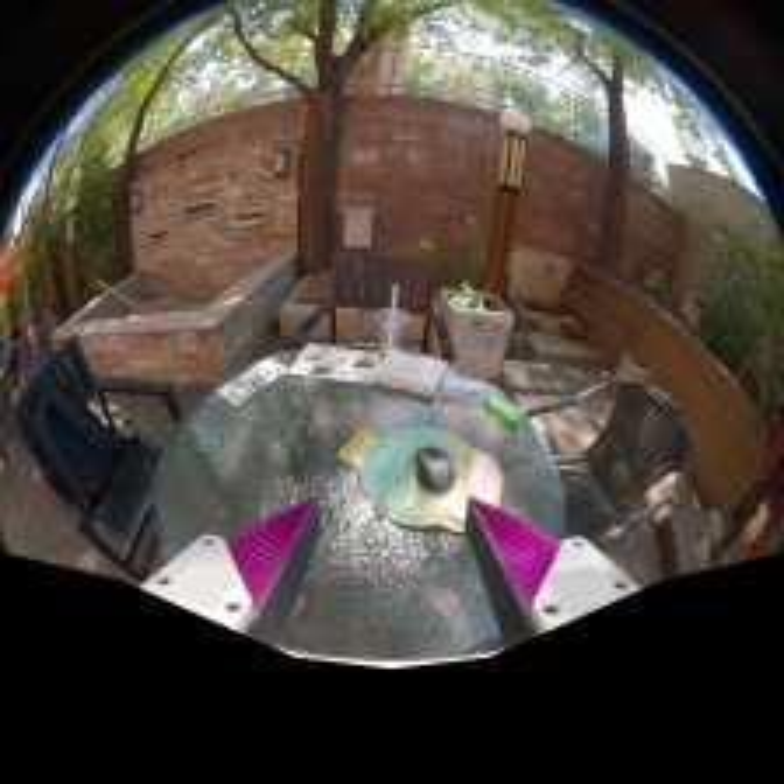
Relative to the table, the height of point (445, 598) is 0 mm.
